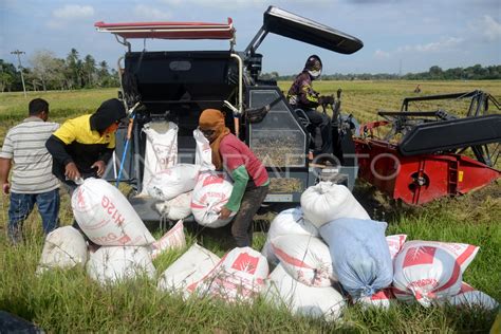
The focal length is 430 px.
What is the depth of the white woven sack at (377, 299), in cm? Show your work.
Endpoints: (355, 302), (391, 288)
Actual size ~ 24.3 cm
Size in pixels = sqrt((391 - 355)**2 + (302 - 288)**2) = 39 px
Distance from the camera = focal length * actual size / size in pixels = 430 * 24.3 / 39 = 267.9 cm
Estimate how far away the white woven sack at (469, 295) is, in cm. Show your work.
Endpoints: (448, 299), (497, 305)
Actual size ~ 30.1 cm
Size in pixels = sqrt((497 - 448)**2 + (305 - 299)**2) = 49 px
Distance from the camera = focal length * actual size / size in pixels = 430 * 30.1 / 49 = 264.1 cm
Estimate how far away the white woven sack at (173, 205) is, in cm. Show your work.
Endpoints: (155, 208), (192, 194)
Actual size ~ 38.8 cm
Size in pixels = sqrt((192 - 155)**2 + (208 - 194)**2) = 40 px
Distance from the camera = focal length * actual size / size in pixels = 430 * 38.8 / 40 = 417.1 cm
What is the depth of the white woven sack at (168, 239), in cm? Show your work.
Endpoints: (151, 257), (184, 227)
Actual size ~ 37.6 cm
Size in pixels = sqrt((184 - 151)**2 + (257 - 227)**2) = 45 px
Distance from the camera = focal length * actual size / size in pixels = 430 * 37.6 / 45 = 359.3 cm
